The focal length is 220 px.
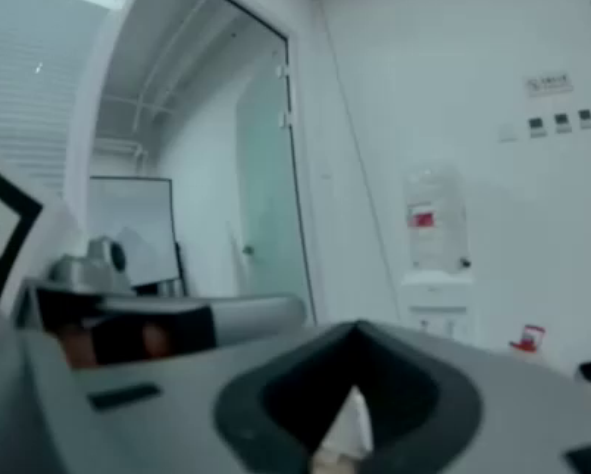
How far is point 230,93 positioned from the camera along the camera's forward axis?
2057 mm

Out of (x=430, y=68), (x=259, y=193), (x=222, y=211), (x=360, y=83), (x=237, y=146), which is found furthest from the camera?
(x=222, y=211)

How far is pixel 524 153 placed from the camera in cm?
59.8

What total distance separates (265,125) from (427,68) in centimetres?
111.2

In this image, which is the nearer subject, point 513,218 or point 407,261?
point 513,218

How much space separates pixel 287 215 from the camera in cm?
124.2

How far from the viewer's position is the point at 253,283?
1861 mm

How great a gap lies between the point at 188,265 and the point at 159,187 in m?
1.305

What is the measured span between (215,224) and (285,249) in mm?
1309

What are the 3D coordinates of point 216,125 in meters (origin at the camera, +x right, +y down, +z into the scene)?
(-0.888, -1.160, 2.244)

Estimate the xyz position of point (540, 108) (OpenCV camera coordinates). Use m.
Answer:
(1.052, -0.571, 0.498)

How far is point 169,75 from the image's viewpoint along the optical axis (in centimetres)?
247.8

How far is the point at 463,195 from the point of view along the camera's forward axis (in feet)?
2.368

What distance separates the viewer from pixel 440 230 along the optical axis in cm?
72.0

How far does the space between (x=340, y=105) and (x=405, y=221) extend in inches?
32.33

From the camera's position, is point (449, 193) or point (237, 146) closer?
point (449, 193)

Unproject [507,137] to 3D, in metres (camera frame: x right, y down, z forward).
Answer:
(0.927, -0.442, 0.636)

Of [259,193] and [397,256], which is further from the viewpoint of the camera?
[259,193]

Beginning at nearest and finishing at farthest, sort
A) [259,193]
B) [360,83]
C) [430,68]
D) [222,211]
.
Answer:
[430,68] < [360,83] < [259,193] < [222,211]

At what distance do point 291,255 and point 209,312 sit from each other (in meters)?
1.163

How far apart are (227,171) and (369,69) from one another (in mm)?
1547

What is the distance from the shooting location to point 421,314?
2.633 feet

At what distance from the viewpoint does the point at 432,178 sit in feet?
2.340
